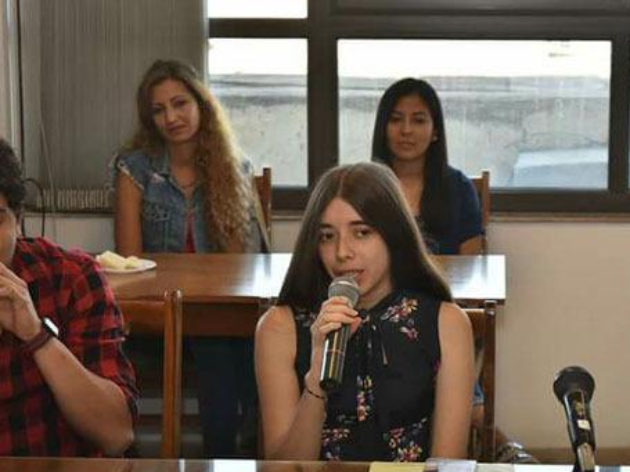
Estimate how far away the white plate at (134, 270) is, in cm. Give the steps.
Edge pixels: (106, 273), (156, 262)
Actual size: about 13.6 cm
Apparent size = sqrt((156 - 106)^2 + (273 - 262)^2) = 51 px
Focal length: about 1320 px
Distance from the camera = focal length * actual size / apparent size = 1320 * 13.6 / 51 = 352.0 cm
